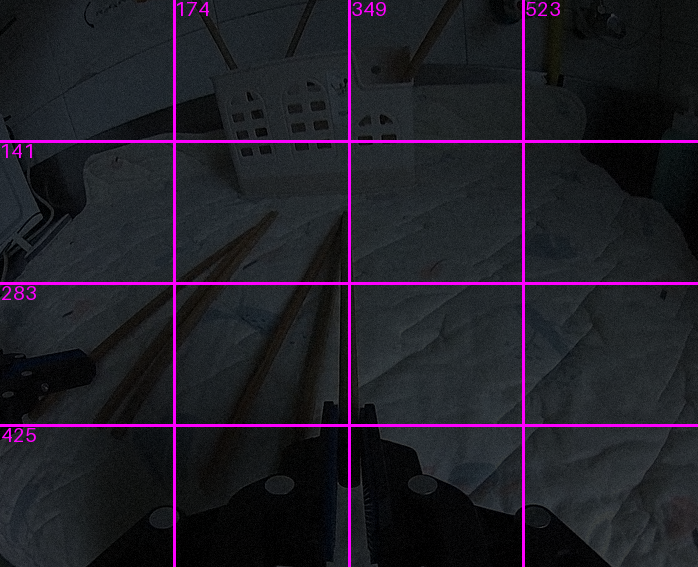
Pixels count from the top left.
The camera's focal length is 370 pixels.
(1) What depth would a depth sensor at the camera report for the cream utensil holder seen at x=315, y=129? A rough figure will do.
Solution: The depth is 331 mm.
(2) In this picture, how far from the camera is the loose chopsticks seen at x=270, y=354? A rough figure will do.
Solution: The loose chopsticks seen at x=270, y=354 sits about 198 mm away.
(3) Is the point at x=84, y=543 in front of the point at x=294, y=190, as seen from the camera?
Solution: yes
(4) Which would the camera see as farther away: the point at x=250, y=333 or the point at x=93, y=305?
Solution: the point at x=93, y=305
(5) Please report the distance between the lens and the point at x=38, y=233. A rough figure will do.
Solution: Somewhere near 520 mm.
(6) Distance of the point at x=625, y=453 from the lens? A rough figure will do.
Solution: Maybe 119 mm.
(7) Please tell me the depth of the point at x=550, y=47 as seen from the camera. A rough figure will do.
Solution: I'd say 376 mm.
